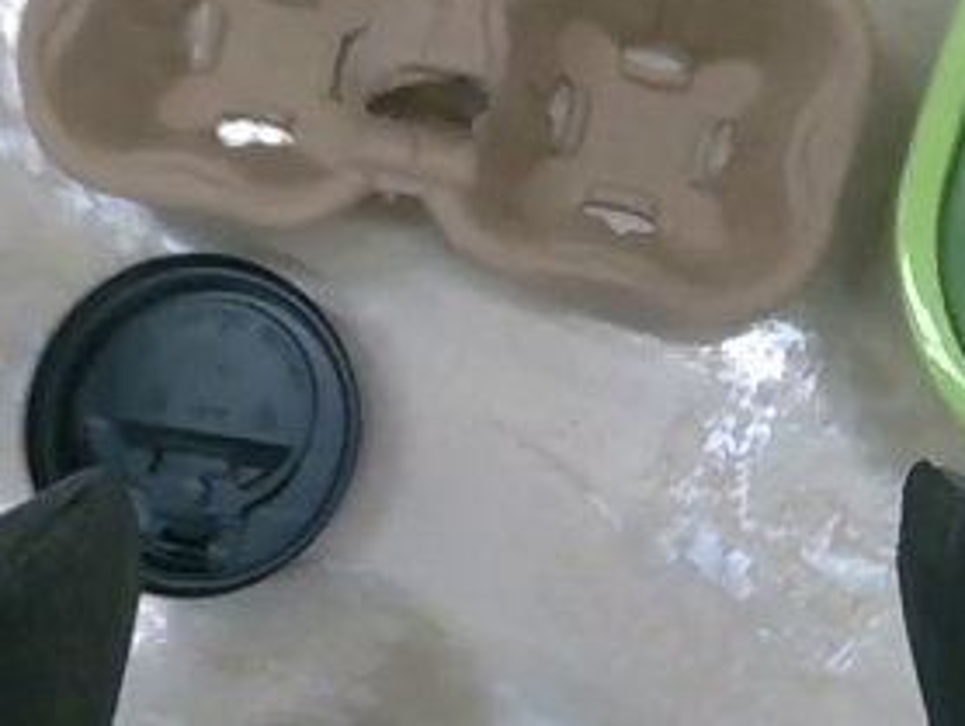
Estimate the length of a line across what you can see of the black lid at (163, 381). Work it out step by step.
Actual span ≈ 8.9 cm
Endpoints: (80, 303), (318, 526)
Span in pixels = √((318 − 80)² + (526 − 303)²) = 326 px
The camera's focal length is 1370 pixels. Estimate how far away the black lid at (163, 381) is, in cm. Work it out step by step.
Distance from the camera = focal length × actual span / span in pixels = 1370 × 8.9 / 326 = 37.4 cm
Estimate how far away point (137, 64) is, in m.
0.377
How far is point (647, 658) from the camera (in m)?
0.371
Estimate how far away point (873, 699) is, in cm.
36.6
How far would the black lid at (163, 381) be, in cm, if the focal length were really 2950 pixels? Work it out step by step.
Distance from the camera = focal length × actual span / span in pixels = 2950 × 8.9 / 326 = 80.5 cm
